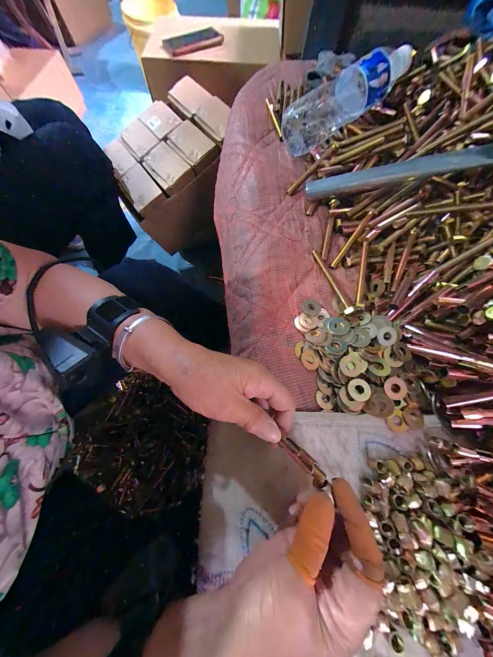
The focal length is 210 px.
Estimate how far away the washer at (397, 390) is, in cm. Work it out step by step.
Edges: (395, 376), (395, 400)
Real size ~ 2.7 cm
Apparent size = 400 - 376 = 24 px
Distance from the camera = focal length * real size / apparent size = 210 * 2.7 / 24 = 23.6 cm
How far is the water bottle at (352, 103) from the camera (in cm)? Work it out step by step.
Edges: (282, 140), (414, 52)
Real size ~ 25.2 cm
Apparent size = sqrt((414 - 282)**2 + (140 - 52)**2) = 159 px
Distance from the camera = focal length * real size / apparent size = 210 * 25.2 / 159 = 33.3 cm
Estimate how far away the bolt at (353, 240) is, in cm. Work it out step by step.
Edges: (372, 211), (331, 268)
Real size ~ 10.2 cm
Apparent size = sqrt((372 - 331)**2 + (268 - 211)**2) = 70 px
Distance from the camera = focal length * real size / apparent size = 210 * 10.2 / 70 = 30.6 cm
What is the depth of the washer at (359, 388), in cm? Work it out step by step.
Edges: (347, 389), (371, 389)
Real size ~ 2.7 cm
Apparent size = 371 - 347 = 24 px
Distance from the camera = focal length * real size / apparent size = 210 * 2.7 / 24 = 23.6 cm
